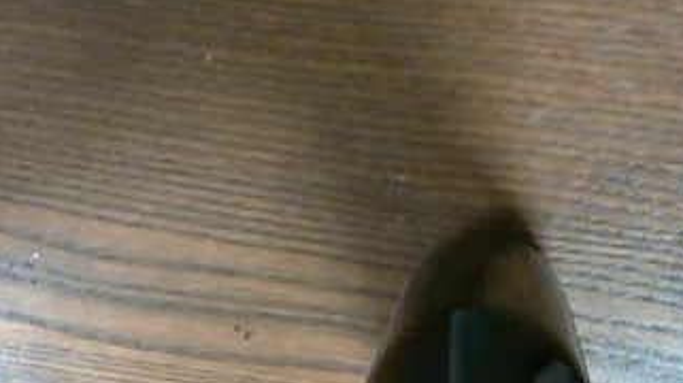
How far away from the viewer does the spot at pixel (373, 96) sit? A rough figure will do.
~14 centimeters
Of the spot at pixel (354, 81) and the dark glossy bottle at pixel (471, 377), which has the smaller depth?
the dark glossy bottle at pixel (471, 377)
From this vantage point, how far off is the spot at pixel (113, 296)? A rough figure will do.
~16 centimeters
